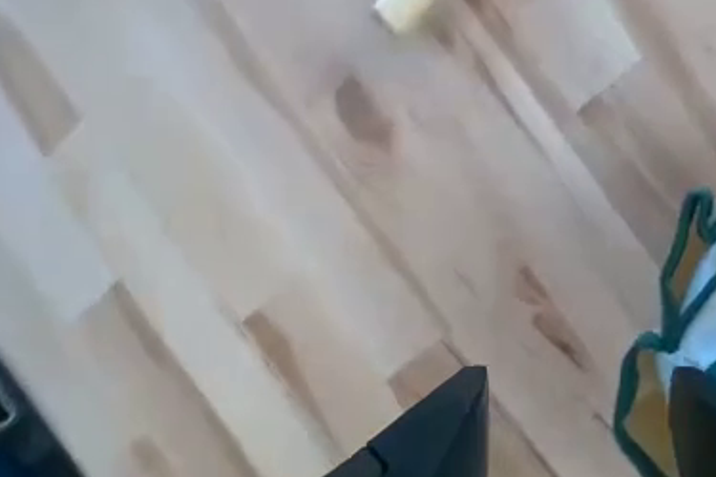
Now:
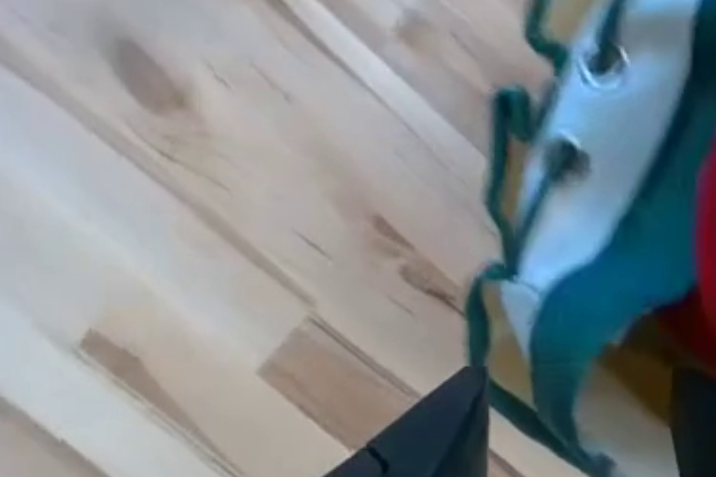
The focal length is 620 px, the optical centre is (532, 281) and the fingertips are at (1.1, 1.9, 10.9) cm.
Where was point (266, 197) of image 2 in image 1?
[433, 230]
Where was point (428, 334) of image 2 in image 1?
[545, 379]
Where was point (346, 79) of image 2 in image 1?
[526, 142]
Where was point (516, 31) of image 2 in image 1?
[684, 129]
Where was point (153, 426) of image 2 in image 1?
[285, 406]
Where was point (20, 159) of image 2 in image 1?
[242, 160]
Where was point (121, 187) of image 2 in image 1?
[315, 199]
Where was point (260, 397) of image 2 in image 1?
[383, 404]
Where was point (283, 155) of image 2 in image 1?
[456, 196]
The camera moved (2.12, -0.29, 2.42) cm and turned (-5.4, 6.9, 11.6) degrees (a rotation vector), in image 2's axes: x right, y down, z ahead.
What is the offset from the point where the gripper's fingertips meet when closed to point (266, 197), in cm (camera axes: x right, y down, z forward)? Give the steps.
Same point in image 1: (433, 230)
Lens distortion: small
Without the rotation = (433, 230) rotated by (5.4, -6.9, -11.6) degrees = (339, 198)
Shift in x = 339 - 266 = 73 px
Pixels from centre = 339 - 532 = -193 px
Depth = (focal length * move right - pixels from centre * move ahead) / shift = (620 * 2.12 - (-193) * 2.42) / 73 = (1314.4 - (-467.06)) / 73 = 1781.46 / 73 = 24.4 cm
Right of the camera = (x - centre x) * depth / focal length = (266 - 532) * 24.4 / 620 = -10.5 cm
Down from the camera = (y - centre y) * depth / focal length = (197 - 281) * 24.4 / 620 = -3.3 cm
From the fingertips = (right, down, depth) - fingertips = (-10.5, -3.3, 24.4) - (1.1, 1.9, 10.9) = (-11.6, -5.2, 13.5) cm
Between the fingers? no
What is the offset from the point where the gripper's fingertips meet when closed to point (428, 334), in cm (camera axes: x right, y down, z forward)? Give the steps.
Same point in image 1: (545, 379)
Lens distortion: small
Without the rotation = (545, 379) rotated by (5.4, -6.9, -11.6) degrees = (484, 323)
Shift in x = 484 - 428 = 56 px
Pixels from centre = 484 - 532 = -48 px
Depth = (focal length * move right - pixels from centre * move ahead) / shift = (620 * 2.12 - (-48) * 2.42) / 56 = (1314.4 - (-116.16)) / 56 = 1430.56 / 56 = 25.5 cm
Right of the camera = (x - centre x) * depth / focal length = (428 - 532) * 25.5 / 620 = -4.3 cm
Down from the camera = (y - centre y) * depth / focal length = (334 - 281) * 25.5 / 620 = 2.2 cm
From the fingertips = (right, down, depth) - fingertips = (-4.3, 2.2, 25.5) - (1.1, 1.9, 10.9) = (-5.4, 0.3, 14.6) cm
Between the fingers? no
